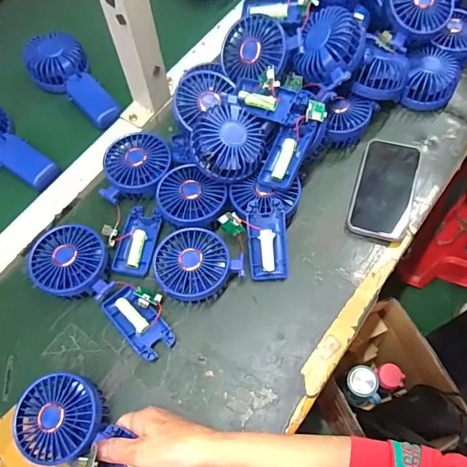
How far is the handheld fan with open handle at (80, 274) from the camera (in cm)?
48.7
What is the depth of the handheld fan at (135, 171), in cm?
54.9
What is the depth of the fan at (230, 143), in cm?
49.2
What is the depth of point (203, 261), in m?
0.47
